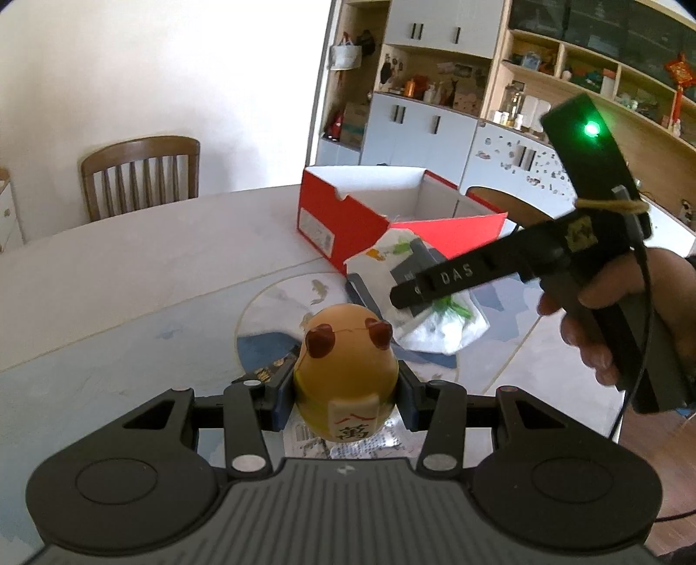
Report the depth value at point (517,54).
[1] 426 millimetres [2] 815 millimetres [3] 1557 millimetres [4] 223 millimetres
[3] 1557 millimetres
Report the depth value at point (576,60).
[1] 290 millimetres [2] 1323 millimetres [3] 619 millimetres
[2] 1323 millimetres
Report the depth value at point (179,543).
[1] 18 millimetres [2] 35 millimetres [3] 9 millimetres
[2] 35 millimetres
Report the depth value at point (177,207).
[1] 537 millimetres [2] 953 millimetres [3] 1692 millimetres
[1] 537 millimetres
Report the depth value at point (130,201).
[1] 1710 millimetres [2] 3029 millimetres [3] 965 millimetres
[3] 965 millimetres
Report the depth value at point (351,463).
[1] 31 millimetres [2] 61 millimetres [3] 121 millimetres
[2] 61 millimetres
